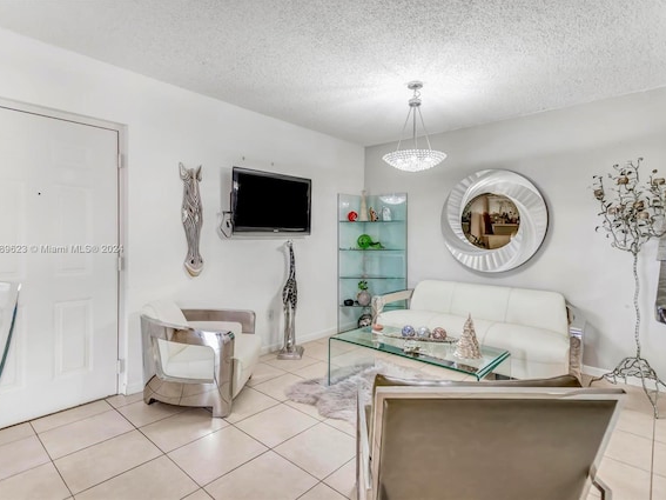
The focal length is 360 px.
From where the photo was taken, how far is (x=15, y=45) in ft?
7.82

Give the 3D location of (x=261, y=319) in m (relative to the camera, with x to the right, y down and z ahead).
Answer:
(-0.76, 0.74, 3.88)

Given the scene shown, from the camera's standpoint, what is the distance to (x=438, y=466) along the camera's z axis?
1.12 meters

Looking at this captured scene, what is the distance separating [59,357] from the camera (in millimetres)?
2667

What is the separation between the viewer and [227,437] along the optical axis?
2.31m

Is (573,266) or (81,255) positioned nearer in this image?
(81,255)

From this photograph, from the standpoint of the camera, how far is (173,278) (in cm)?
317

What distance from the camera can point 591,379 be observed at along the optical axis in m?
3.09

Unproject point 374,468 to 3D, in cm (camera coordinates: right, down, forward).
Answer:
(13, 70, 115)

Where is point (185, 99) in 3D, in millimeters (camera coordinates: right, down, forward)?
(-1286, -1314, 3191)

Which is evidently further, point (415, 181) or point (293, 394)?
point (415, 181)

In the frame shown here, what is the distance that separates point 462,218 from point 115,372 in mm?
3625

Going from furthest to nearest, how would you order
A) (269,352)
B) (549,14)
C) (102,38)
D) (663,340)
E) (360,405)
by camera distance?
(269,352) > (663,340) > (102,38) > (549,14) > (360,405)

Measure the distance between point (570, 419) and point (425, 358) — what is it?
1.48 meters

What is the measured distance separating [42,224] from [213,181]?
1.31m

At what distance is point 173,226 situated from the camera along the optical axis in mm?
3152

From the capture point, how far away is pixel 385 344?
9.26 feet

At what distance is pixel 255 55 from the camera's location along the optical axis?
8.41 ft

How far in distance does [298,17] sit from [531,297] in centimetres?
308

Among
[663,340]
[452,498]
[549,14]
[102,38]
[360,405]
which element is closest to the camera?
[452,498]

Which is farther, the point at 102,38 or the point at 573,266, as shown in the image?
the point at 573,266

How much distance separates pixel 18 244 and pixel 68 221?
317mm

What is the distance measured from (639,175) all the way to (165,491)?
13.4 feet
